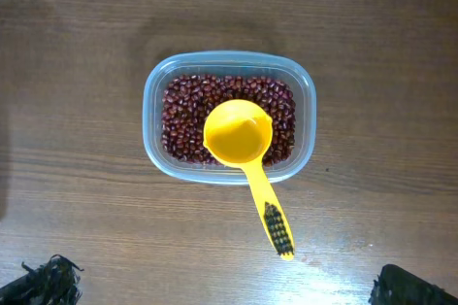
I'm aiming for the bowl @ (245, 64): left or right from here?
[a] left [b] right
b
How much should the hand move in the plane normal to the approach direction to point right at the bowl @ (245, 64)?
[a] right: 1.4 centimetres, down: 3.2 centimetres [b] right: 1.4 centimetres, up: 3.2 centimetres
b
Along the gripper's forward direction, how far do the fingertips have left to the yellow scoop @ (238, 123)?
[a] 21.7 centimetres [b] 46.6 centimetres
a
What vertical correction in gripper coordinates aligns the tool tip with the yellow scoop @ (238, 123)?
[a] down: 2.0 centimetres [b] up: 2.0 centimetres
a
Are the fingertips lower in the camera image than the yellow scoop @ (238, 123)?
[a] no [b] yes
b
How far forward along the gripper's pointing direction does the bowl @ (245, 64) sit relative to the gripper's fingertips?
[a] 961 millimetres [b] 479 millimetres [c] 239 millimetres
c
